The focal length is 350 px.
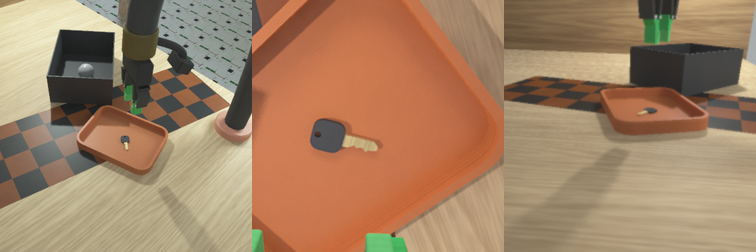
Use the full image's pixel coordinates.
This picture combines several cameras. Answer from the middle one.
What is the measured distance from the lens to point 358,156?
0.21 meters

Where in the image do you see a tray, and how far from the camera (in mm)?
[348, 83], 195 mm

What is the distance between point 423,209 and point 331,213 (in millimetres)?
60

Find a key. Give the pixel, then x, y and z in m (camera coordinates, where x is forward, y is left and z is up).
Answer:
(336, 137), at (0.203, 0.024, -0.007)

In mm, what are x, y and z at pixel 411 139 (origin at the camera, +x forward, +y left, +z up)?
(210, -20, -8)

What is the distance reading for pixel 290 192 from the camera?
0.22 meters

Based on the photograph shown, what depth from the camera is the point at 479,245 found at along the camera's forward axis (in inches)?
9.72

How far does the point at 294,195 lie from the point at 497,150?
0.12 m

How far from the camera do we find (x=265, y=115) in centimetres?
19.9

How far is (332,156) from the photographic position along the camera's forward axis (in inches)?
8.32

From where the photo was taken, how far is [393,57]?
191mm

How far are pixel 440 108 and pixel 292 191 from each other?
0.10m

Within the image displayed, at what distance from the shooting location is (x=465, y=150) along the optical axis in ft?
0.70

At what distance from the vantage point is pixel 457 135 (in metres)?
0.21

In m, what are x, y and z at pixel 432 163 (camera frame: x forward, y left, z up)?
(0.217, -0.033, -0.023)
